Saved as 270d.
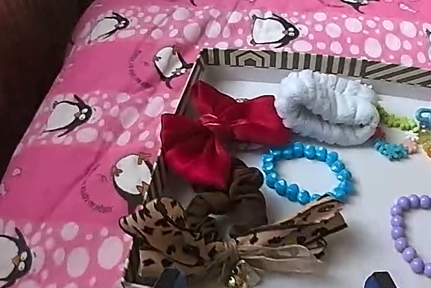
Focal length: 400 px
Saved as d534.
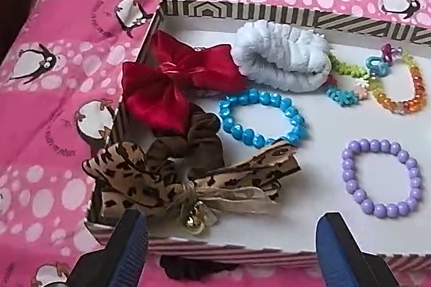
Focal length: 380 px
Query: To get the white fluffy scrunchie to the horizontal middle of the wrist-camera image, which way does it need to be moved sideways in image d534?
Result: Left
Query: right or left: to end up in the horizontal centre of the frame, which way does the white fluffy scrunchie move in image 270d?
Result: Left
